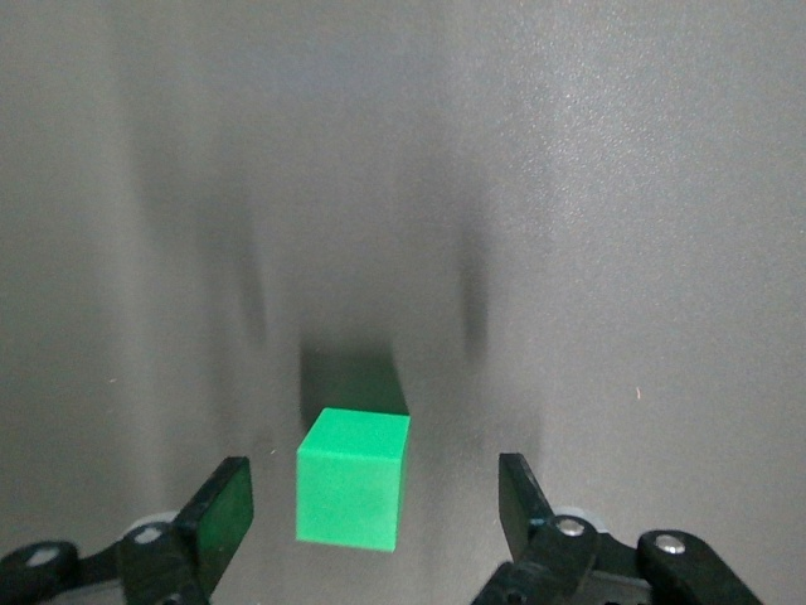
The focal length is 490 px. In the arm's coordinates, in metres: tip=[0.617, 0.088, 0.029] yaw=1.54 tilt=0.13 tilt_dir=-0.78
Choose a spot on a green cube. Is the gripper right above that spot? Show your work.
Green cube: pixel (353, 479)
Spot straight below the gripper: (376, 492)
Error right in the picture ≈ -0.007 m
Error up in the picture ≈ 0.005 m
Picture right, in the arm's axes = (cos(yaw), sin(yaw)) = (cos(1.54), sin(1.54)) = (0.031, 1.000)
Picture up, in the arm's axes = (-sin(yaw), cos(yaw)) = (-1.000, 0.031)
Move = error right × picture right + error up × picture up = -0.007 × (0.031, 1.000) + 0.005 × (-1.000, 0.031) = (-0.005, -0.007) m
Target = tip + move = (0.617, 0.088) + (-0.005, -0.007) = (0.612, 0.081) m
Length of the move = √((-0.005)² + (-0.007)²) = 0.009 m
Lined up (within 0.02 m)? 0.009 < 0.02, so yes
